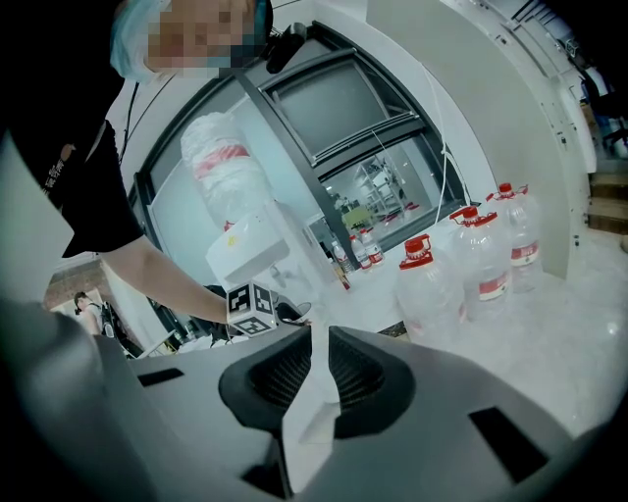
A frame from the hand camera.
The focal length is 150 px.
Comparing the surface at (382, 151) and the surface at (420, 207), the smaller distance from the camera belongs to the surface at (382, 151).
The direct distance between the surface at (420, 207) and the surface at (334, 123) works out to 45.0 in.
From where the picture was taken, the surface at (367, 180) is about 47.4 in away.
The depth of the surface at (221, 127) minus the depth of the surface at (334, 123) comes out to -20.6 in.
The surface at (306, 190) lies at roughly 39.0 in from the camera.
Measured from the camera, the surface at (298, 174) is 38.1 in away.
